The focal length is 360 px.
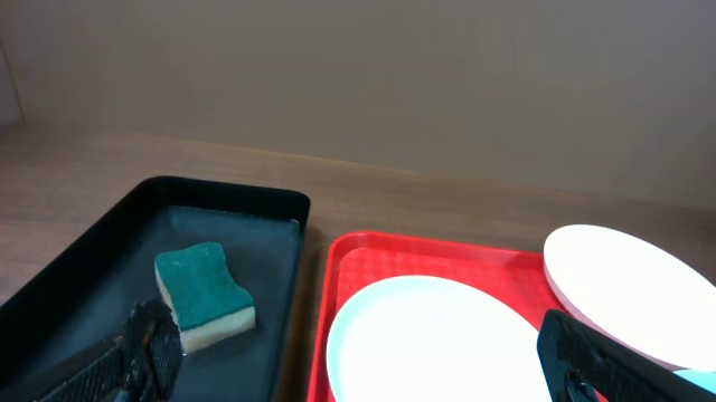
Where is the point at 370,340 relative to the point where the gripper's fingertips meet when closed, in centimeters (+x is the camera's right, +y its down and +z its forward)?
(1.1, 8.0, 20.2)

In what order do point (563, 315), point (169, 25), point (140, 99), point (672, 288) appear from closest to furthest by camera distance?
point (563, 315)
point (672, 288)
point (169, 25)
point (140, 99)

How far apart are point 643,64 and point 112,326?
29.33 inches

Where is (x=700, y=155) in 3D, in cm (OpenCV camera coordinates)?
(59.5, -8.0, 62.5)

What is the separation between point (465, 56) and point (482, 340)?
409mm

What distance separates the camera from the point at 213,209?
0.417 meters

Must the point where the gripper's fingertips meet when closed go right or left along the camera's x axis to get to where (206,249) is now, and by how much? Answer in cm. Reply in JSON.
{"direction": "left", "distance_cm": 13.3}

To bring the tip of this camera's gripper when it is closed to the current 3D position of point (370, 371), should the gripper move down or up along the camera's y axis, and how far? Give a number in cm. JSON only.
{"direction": "down", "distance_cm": 9.4}

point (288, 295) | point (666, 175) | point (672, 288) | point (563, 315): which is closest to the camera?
point (563, 315)

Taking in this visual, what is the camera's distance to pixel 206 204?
414 millimetres

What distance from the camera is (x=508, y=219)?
52.3 centimetres

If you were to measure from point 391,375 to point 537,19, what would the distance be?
1.694 feet

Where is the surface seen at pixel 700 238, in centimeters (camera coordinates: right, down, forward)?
(53.9, 5.8, 56.6)

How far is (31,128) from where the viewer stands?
1.804 ft

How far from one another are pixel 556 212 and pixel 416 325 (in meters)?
0.370

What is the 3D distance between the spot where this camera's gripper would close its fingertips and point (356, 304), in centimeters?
21.8

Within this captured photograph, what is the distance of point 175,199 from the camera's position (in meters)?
0.408

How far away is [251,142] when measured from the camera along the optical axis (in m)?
0.604

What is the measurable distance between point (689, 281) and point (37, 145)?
0.839 metres

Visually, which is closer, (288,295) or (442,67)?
(288,295)

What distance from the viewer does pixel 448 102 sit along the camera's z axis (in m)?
0.573

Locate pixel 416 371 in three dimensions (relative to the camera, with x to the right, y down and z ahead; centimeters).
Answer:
(4.5, 13.1, 27.8)

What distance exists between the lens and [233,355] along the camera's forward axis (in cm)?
26.6

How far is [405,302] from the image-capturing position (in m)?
0.332

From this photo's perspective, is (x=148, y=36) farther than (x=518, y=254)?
Yes

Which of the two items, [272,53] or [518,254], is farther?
[272,53]

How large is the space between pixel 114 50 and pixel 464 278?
581 millimetres
